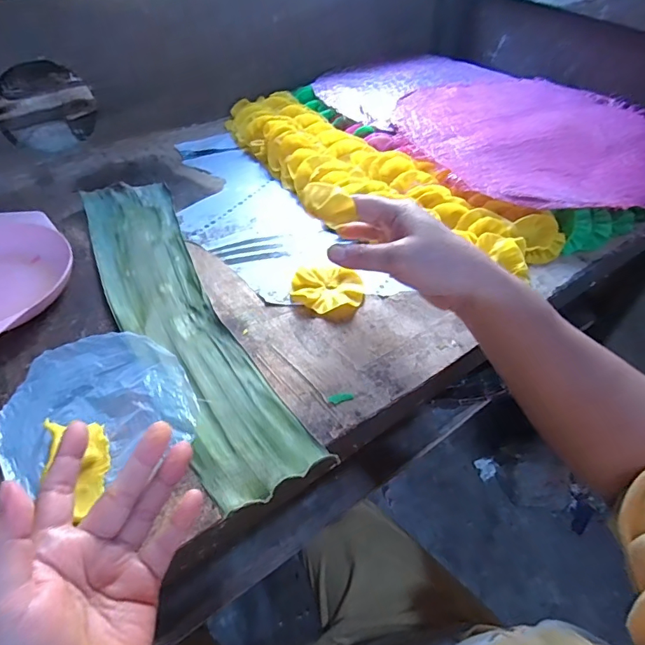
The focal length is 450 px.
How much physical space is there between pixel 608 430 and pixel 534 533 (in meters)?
0.849

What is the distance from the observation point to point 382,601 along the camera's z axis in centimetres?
50.6

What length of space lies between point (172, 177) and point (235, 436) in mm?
378

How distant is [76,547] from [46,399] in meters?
0.155

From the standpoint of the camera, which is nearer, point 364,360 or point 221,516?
point 221,516

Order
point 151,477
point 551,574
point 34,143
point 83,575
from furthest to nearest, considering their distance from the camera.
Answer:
point 551,574, point 34,143, point 151,477, point 83,575

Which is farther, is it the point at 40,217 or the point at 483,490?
the point at 483,490

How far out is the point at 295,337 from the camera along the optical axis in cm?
40.1

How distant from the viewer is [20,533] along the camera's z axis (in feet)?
0.669

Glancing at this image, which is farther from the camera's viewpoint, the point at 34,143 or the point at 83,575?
the point at 34,143

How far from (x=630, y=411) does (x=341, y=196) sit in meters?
0.249

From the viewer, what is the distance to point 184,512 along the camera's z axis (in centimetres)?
25.0

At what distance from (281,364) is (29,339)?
22.4 cm

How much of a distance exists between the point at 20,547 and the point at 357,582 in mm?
422

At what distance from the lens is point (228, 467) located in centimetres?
31.4

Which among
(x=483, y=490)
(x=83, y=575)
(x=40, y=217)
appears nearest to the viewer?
(x=83, y=575)

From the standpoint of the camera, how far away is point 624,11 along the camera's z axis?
620 millimetres

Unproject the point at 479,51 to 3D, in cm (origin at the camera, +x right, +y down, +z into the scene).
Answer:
(28.8, -49.8, 82.2)

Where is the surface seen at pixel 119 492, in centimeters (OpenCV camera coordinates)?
(-11.2, 9.3, 24.7)

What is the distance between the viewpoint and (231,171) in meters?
0.588

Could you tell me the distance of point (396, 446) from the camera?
0.649 m

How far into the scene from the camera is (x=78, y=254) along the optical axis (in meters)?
0.471

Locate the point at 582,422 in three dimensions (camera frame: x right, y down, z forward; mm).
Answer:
(180, 69, 311)
